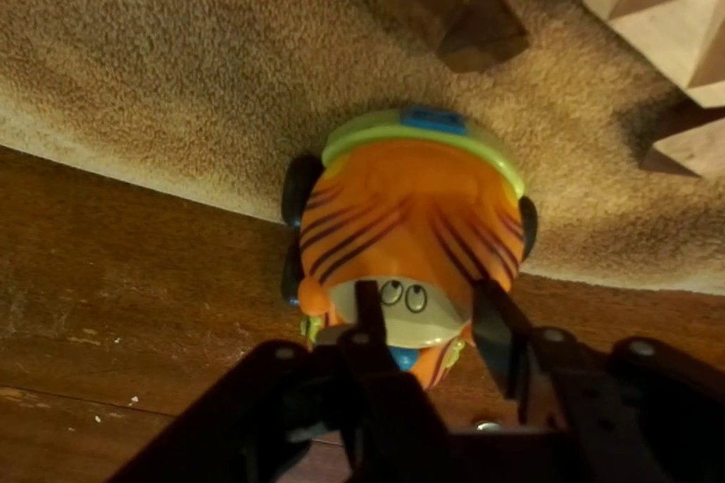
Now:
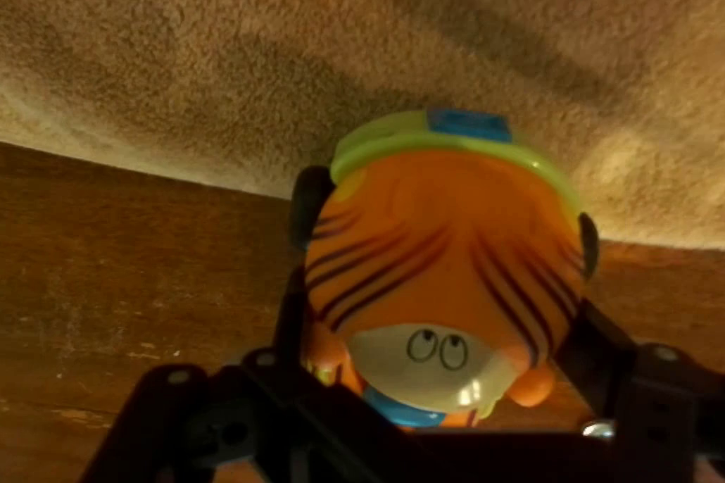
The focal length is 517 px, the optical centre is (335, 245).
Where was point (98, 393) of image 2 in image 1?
[36, 374]
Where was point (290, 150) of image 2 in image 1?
[238, 170]
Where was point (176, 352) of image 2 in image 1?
[116, 339]
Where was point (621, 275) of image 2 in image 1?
hidden
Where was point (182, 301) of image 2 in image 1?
[128, 293]
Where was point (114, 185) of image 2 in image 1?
[72, 183]
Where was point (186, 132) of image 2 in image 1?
[146, 144]
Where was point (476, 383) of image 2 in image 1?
moved
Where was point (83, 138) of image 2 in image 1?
[47, 139]
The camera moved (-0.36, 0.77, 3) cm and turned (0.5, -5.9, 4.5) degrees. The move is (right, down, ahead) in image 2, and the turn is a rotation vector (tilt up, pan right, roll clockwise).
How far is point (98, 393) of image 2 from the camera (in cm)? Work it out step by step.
In image 1: (36, 374)
Lens distortion: small
With the camera's turn undone = (36, 374) rotated by (-0.5, 5.9, -4.5) degrees = (113, 392)
Shift in x = 113 - 98 = 15 px
Pixels from centre = 113 - 335 = -222 px
Depth = (focal length * move right - pixels from centre * move ahead) / shift = (517 * (-0.36) - (-222) * 3) / 15 = (-186.12 - (-666)) / 15 = 479.88 / 15 = 32.0 cm
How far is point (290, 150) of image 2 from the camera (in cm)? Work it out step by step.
In image 1: (238, 170)
Lens distortion: small
With the camera's turn undone = (238, 170) rotated by (-0.5, 5.9, -4.5) degrees = (287, 181)
Shift in y = 181 - 150 = 31 px
Pixels from centre = 181 - 245 = -64 px
Depth = (focal length * move down - pixels from centre * move ahead) / shift = (517 * 0.77 - (-64) * 3) / 31 = (398.09 - (-192)) / 31 = 590.09 / 31 = 19.0 cm
